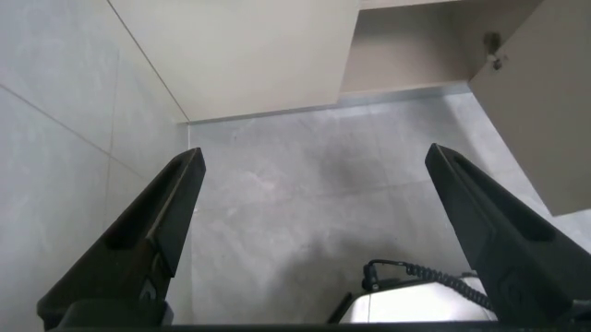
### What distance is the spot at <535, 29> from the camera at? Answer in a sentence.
It's about 57.5 centimetres away.

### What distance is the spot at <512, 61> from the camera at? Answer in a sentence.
It's about 63.6 centimetres away.

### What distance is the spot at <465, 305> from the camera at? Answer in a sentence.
It's about 50.8 centimetres away.

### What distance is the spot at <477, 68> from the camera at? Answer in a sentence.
It's about 73.3 centimetres away.

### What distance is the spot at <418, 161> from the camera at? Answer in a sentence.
It's about 84.5 centimetres away.

